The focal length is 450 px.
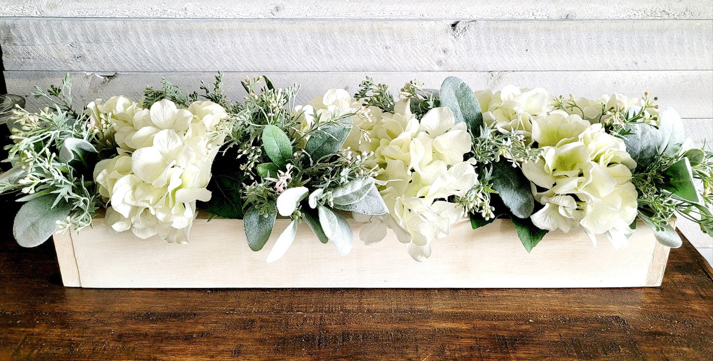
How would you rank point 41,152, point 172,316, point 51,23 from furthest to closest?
point 51,23 → point 172,316 → point 41,152

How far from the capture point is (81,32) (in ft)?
2.50

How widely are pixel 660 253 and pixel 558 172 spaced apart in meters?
0.23

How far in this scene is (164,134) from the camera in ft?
1.64

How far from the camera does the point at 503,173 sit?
574 millimetres

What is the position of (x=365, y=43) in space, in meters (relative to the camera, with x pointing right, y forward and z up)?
(0.02, 0.79, 0.24)

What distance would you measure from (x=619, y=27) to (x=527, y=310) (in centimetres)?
55

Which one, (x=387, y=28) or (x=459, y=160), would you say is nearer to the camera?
(x=459, y=160)

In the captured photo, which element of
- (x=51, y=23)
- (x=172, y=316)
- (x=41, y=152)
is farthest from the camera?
(x=51, y=23)

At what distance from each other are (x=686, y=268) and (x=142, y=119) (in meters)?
0.81

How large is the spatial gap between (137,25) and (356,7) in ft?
1.22

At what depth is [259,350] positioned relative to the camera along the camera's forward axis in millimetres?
521

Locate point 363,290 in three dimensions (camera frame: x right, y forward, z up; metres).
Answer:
(0.01, 0.63, -0.15)

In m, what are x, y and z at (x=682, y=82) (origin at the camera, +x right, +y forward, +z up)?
(0.62, 0.85, 0.19)

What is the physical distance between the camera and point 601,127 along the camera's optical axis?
0.56m

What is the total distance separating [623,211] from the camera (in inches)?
21.6

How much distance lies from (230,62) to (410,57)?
32 centimetres

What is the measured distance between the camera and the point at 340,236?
53cm

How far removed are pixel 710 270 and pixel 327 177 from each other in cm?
61

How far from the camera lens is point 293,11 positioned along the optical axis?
2.53 feet

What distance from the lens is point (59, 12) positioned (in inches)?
29.8

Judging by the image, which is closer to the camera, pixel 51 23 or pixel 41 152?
pixel 41 152
